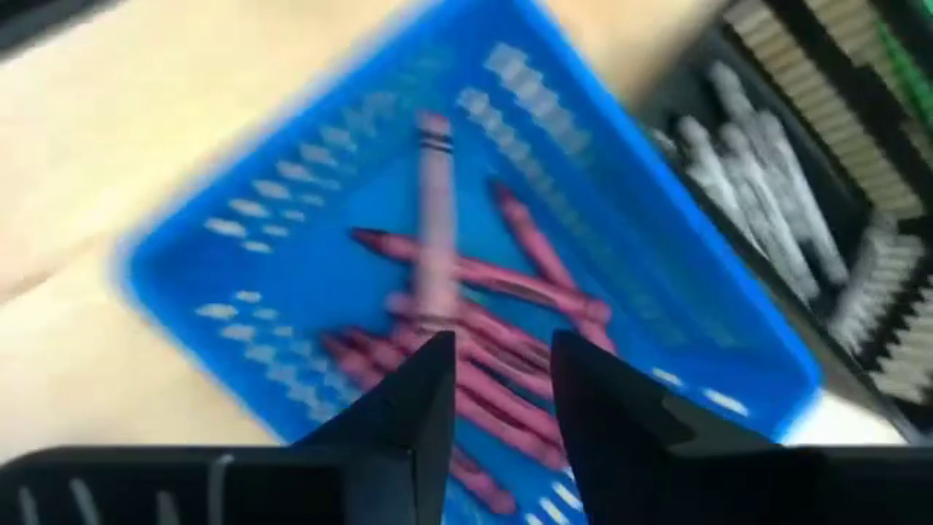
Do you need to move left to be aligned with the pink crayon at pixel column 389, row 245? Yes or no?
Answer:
Yes.
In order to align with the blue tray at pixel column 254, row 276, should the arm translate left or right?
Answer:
left
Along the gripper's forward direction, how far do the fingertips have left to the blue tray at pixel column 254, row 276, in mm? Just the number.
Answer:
42
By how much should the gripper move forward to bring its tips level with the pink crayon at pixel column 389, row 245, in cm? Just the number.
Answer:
5.5
